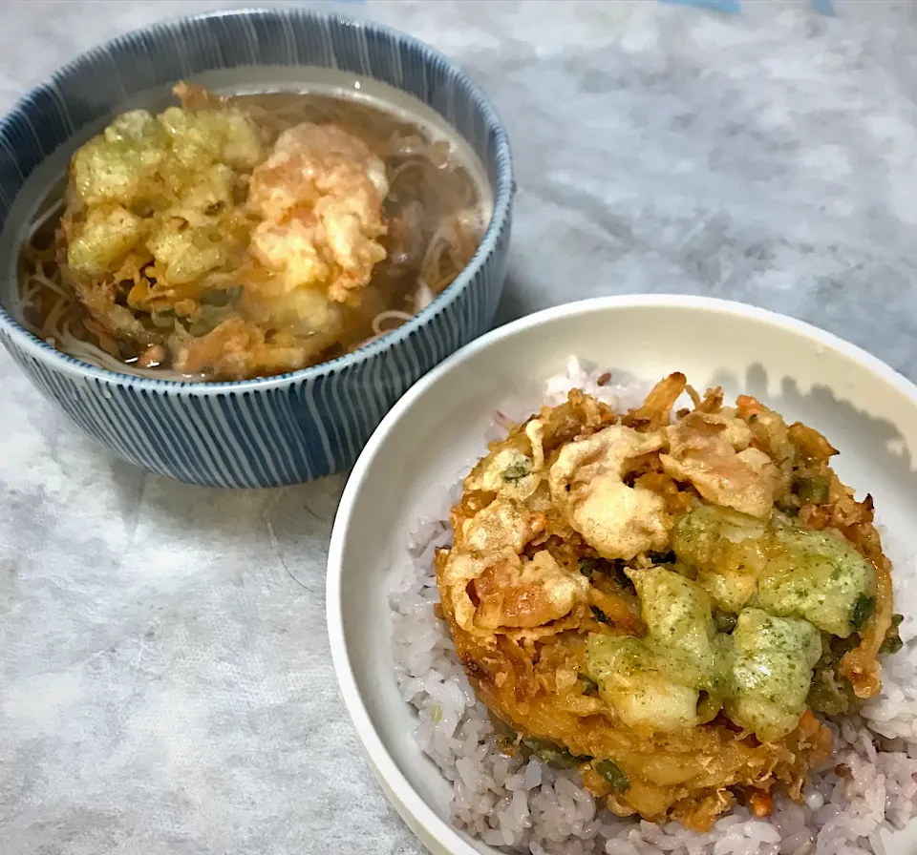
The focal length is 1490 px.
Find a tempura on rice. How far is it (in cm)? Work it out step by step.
Position in the image: (669, 599)
Edges: (466, 485), (856, 706)
Apparent span = sqrt((856 - 466)**2 + (706 - 485)**2) = 448 px
Physical span ~ 10.5 cm
Depth = focal length * physical span / apparent span = 1490 * 10.5 / 448 = 34.9 cm
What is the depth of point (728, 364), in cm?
42.3
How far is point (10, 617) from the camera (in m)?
0.42
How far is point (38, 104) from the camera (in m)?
0.42
